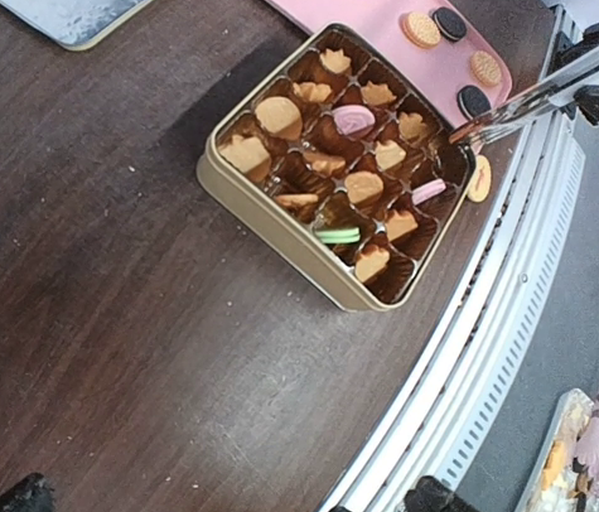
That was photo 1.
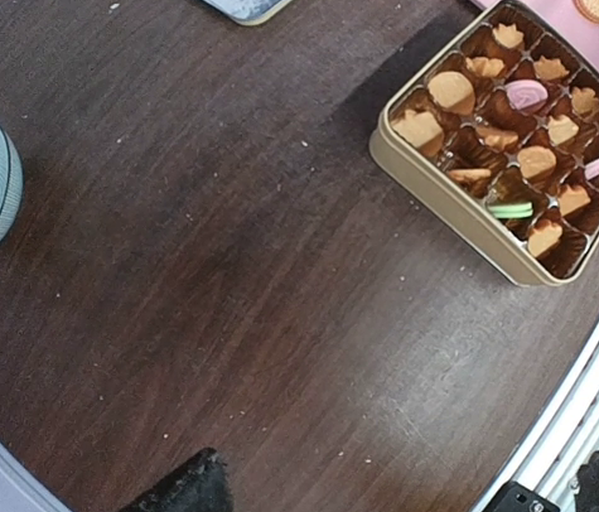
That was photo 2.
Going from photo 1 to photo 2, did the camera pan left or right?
left
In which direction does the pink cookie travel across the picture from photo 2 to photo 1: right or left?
left
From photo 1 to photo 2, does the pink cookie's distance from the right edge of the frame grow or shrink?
shrink
